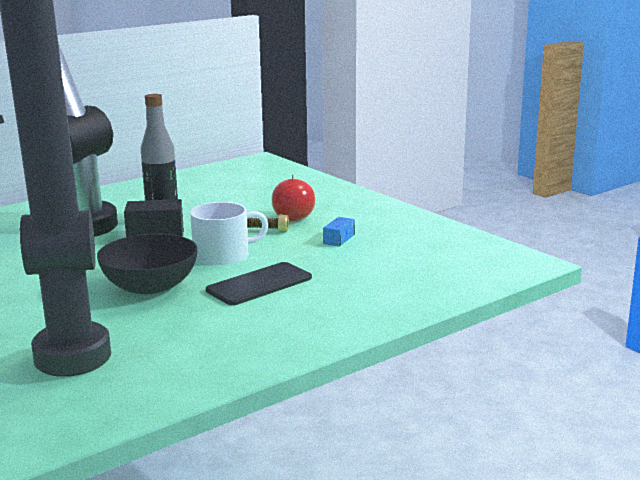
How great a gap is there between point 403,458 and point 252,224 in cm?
80.8

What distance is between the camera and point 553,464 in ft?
6.835

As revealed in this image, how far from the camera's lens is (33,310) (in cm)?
131.0

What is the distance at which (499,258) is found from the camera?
1473 millimetres

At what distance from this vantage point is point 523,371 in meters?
2.488

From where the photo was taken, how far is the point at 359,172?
340.5cm

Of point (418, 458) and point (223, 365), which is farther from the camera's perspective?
point (418, 458)

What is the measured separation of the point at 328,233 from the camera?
1531 mm

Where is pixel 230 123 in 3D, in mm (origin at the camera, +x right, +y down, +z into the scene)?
(-203, -264, 2055)

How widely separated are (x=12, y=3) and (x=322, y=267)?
0.657m

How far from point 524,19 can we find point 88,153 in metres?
3.035

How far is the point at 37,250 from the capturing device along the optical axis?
1.074 meters

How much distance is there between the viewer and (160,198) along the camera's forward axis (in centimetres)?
162.3

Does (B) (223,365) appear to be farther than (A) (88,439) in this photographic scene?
Yes

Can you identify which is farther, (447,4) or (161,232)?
(447,4)

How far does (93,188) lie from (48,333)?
50.0cm

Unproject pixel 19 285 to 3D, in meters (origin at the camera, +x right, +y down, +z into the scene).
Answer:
(-0.462, 0.070, 1.395)
